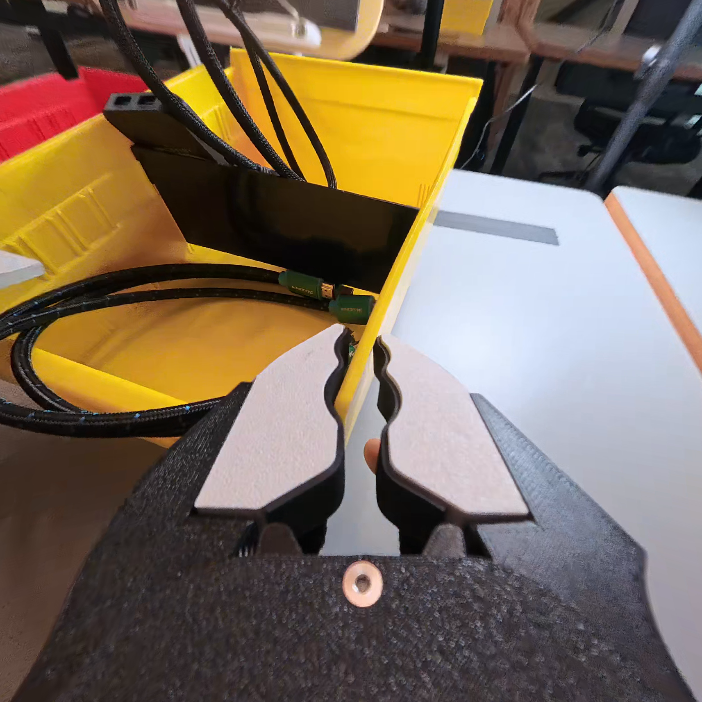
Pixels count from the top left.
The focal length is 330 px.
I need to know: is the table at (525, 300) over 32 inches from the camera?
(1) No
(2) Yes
(1)
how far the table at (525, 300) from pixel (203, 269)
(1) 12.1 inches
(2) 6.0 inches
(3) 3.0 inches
(1)
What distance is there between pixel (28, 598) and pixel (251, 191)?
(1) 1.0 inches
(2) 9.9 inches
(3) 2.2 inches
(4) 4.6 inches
(2)
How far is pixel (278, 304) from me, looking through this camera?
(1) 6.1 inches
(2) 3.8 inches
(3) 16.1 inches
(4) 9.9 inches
(4)
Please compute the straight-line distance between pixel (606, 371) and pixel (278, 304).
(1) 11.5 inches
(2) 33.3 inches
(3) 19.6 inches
(1)
